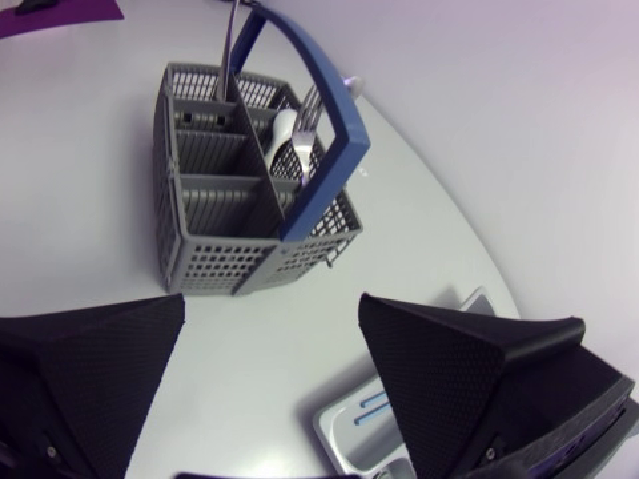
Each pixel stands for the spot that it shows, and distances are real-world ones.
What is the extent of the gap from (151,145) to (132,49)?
0.28 metres

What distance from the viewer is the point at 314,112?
0.23 meters

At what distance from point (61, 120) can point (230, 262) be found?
0.32 m

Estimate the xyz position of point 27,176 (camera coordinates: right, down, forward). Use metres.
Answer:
(-0.319, -0.067, 0.212)

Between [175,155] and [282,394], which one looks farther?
[282,394]

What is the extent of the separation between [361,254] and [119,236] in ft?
1.00

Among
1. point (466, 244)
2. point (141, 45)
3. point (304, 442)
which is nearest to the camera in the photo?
point (304, 442)

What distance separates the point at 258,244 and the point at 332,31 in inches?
32.65

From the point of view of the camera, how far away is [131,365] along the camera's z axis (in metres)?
0.06

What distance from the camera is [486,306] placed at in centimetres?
44.4

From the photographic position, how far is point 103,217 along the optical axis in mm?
251

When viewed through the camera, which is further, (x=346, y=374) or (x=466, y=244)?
(x=466, y=244)

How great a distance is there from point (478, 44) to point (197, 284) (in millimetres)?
725

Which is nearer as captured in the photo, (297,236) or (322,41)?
(297,236)

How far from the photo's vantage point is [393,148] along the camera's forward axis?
65.8 centimetres

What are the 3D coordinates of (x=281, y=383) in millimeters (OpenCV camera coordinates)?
(-33, 141, 270)

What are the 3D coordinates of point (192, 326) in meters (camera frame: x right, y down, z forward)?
(-0.115, 0.082, 0.253)

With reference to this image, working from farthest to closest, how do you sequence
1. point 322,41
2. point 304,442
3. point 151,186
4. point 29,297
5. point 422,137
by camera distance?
point 322,41, point 422,137, point 151,186, point 304,442, point 29,297

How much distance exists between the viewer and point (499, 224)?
0.64 meters

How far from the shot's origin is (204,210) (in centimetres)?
23.1

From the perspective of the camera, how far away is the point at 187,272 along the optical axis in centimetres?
21.1

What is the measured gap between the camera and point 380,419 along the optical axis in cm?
30.0

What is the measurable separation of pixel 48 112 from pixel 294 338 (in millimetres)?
436
